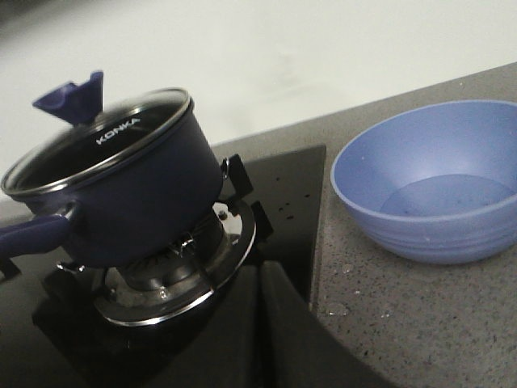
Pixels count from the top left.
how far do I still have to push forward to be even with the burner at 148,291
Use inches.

Around 8.4 inches to go.

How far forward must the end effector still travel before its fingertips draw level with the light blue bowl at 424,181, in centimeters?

About 22.9 centimeters along the axis.

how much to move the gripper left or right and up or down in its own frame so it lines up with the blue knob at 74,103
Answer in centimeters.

Aligning the claw with the blue knob at 74,103 in the gripper's frame takes 14.4 centimeters to the left and 2.2 centimeters up.

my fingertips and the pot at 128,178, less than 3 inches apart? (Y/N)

N

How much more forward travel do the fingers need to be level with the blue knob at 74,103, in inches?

Close to 8.6 inches.

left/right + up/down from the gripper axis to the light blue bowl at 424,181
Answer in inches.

Shift 5.8 inches to the right and 1.9 inches down.

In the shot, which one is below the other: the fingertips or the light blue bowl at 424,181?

In the shot, the fingertips are below the light blue bowl at 424,181.

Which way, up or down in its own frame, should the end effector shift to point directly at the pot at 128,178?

In the gripper frame, pointing straight at the pot at 128,178 requires the gripper to move down.

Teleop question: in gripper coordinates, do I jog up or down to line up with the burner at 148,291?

For pointing at the burner at 148,291, the required vertical shift in gripper coordinates is down.

